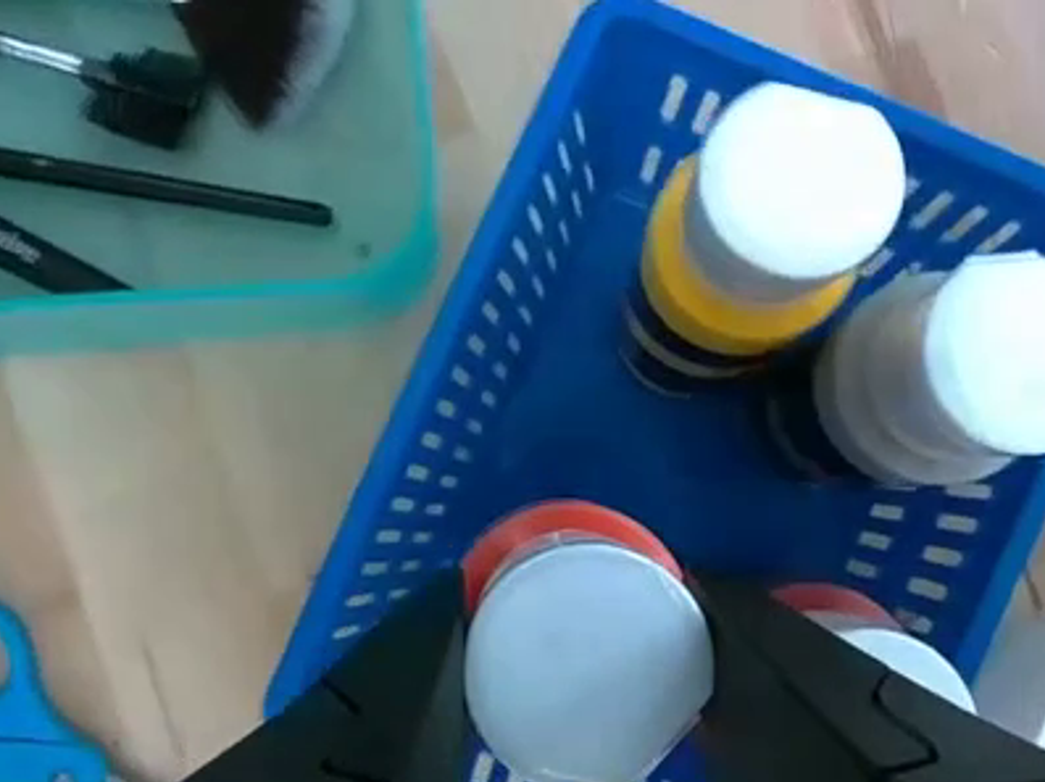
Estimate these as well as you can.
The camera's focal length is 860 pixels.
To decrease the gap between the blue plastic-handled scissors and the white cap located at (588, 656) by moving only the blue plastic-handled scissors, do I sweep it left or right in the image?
right

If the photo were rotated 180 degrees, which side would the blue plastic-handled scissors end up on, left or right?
right

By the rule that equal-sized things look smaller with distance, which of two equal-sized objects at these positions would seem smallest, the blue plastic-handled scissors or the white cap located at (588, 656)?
the blue plastic-handled scissors

